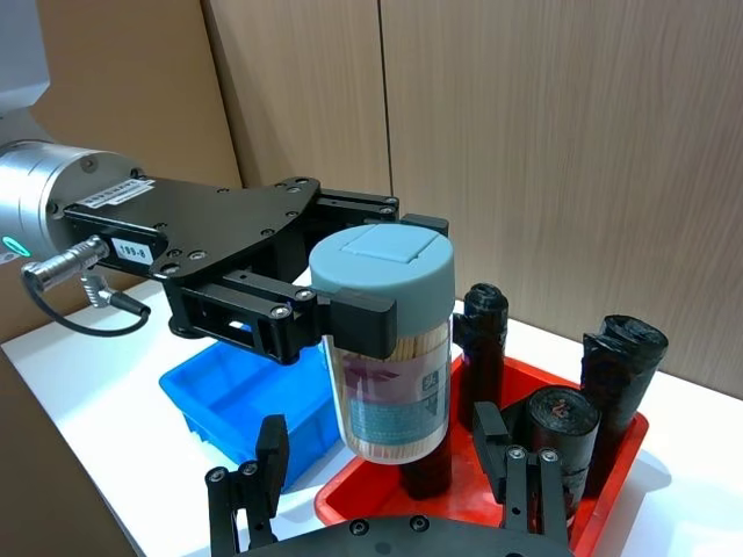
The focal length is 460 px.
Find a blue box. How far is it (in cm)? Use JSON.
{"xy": [228, 388], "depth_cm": 55.2}
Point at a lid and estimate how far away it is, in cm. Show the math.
Pixel: (398, 261)
Endpoints: (312, 280), (453, 280)
Apparent span = 453 − 312 = 141 px
Physical span ≈ 4.6 cm
Depth = focal length × physical span ÷ apparent span = 460 × 4.6 ÷ 141 = 15.0 cm
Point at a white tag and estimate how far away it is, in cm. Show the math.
Pixel: (130, 188)
Endpoints: (88, 207), (151, 179)
Apparent span = √((151 − 88)² + (207 − 179)²) = 69 px
Physical span ≈ 3.2 cm
Depth = focal length × physical span ÷ apparent span = 460 × 3.2 ÷ 69 = 21.3 cm
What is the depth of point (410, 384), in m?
0.158
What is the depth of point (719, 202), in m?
0.426
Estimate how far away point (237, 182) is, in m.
0.962
